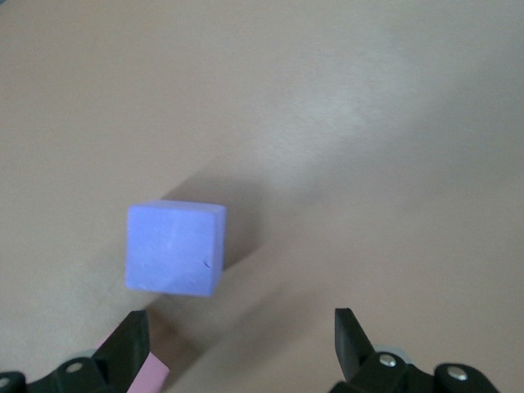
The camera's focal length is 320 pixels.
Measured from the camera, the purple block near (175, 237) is 211 millimeters away.
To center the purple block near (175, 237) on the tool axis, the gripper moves 48 millimeters left and 28 millimeters up.
